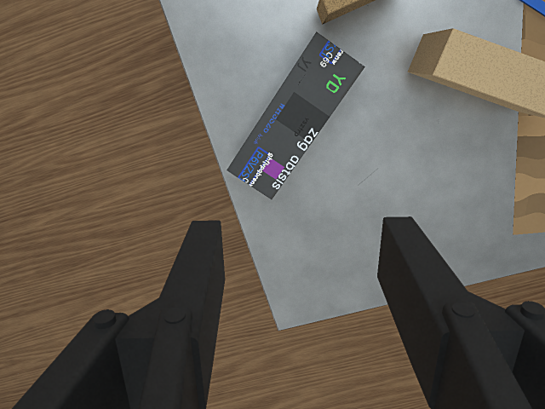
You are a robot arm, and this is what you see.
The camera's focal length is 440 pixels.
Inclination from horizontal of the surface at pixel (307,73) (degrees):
0
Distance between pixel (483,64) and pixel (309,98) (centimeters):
16.0
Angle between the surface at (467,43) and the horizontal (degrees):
0
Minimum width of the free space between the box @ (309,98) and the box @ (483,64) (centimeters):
5.4
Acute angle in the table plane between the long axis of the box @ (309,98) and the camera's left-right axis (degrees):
56
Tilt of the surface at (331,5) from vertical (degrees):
89
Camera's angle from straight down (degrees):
18
